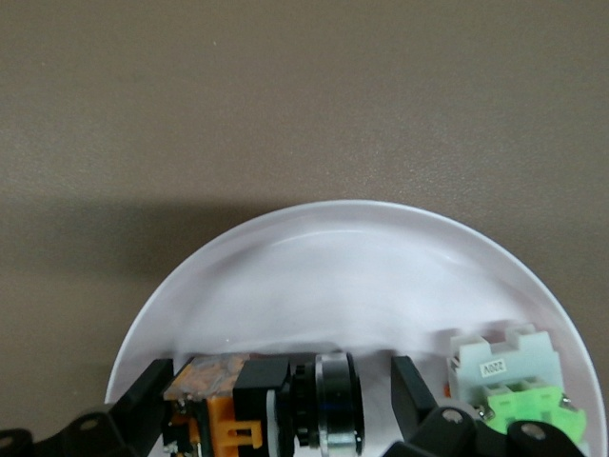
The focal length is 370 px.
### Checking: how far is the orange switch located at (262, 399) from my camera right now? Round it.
12 centimetres.

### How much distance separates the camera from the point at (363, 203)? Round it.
13 centimetres.

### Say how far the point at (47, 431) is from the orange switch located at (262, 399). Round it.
11 centimetres.

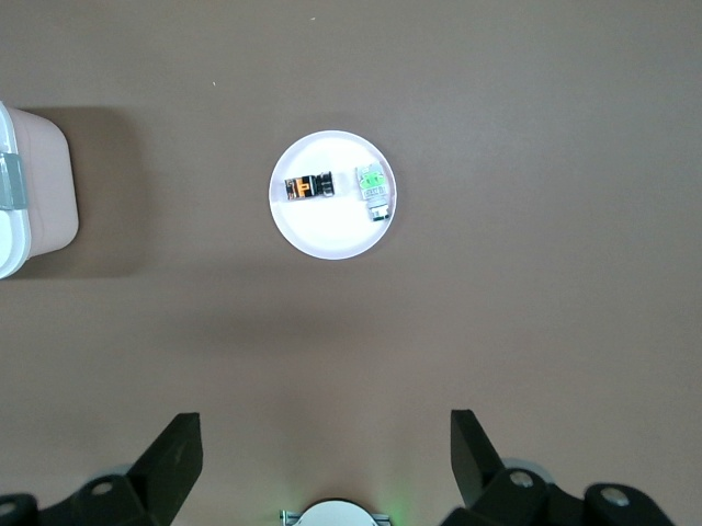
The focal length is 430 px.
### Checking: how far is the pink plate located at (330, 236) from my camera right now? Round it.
63 centimetres.

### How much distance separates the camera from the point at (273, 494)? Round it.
71 centimetres.

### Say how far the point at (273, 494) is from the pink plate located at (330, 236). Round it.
45 centimetres.

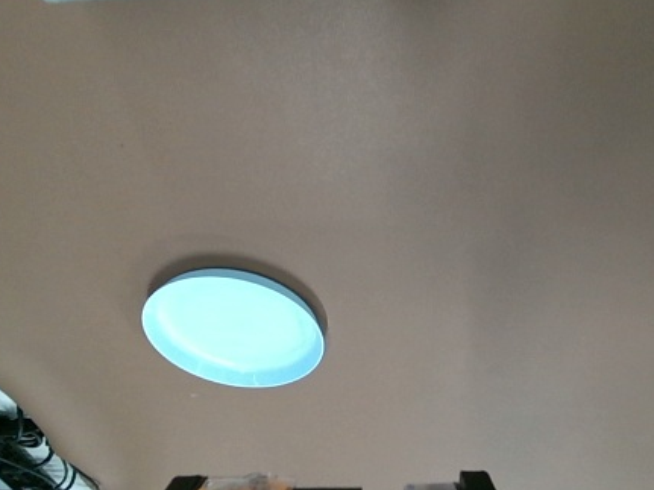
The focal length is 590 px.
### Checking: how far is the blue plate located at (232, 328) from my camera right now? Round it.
62 centimetres.

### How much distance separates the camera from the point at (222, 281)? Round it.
56 centimetres.

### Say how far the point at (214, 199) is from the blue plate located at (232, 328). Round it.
17 centimetres.

